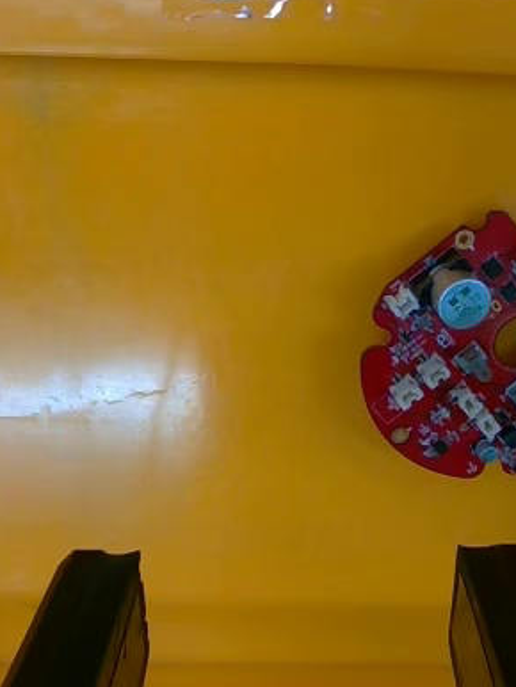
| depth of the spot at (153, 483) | 0.271 m |
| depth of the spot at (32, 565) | 0.298 m |
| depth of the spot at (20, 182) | 0.208 m |
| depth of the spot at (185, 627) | 0.315 m |
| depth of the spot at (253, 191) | 0.205 m |
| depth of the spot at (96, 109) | 0.194 m |
